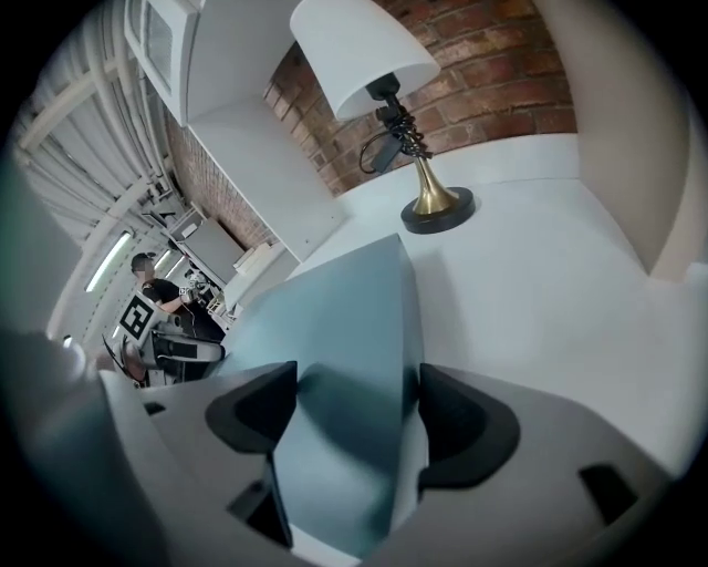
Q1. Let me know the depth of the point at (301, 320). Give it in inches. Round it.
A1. 5 inches

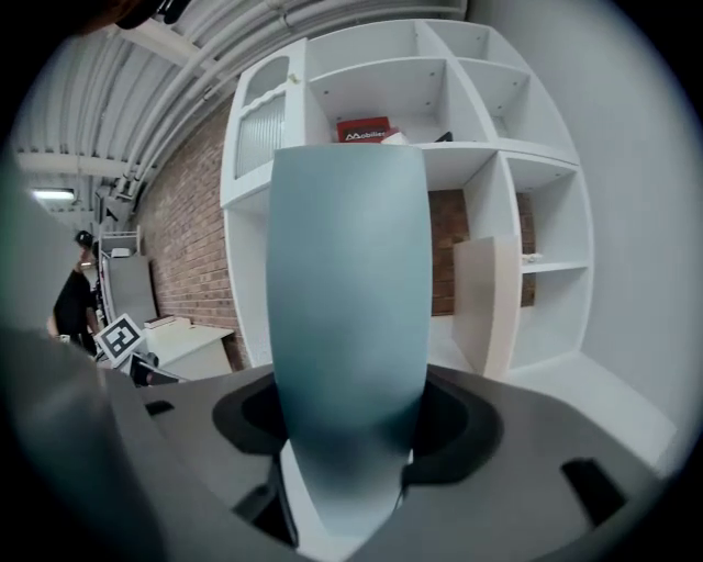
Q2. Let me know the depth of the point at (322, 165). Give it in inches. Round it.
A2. 2 inches

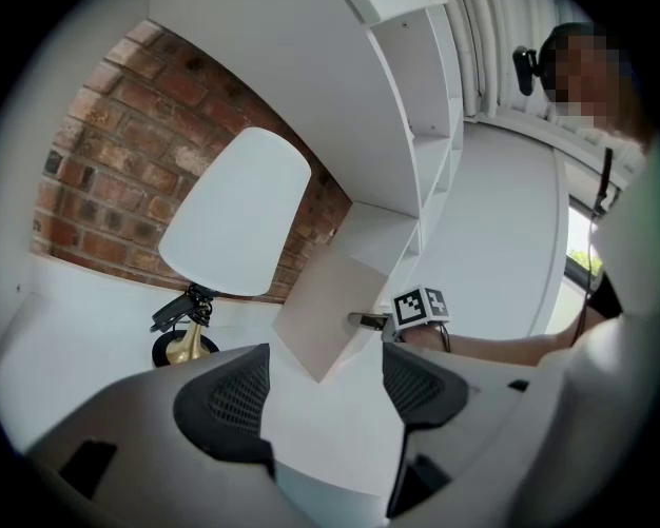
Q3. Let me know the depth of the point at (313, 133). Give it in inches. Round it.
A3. 11 inches

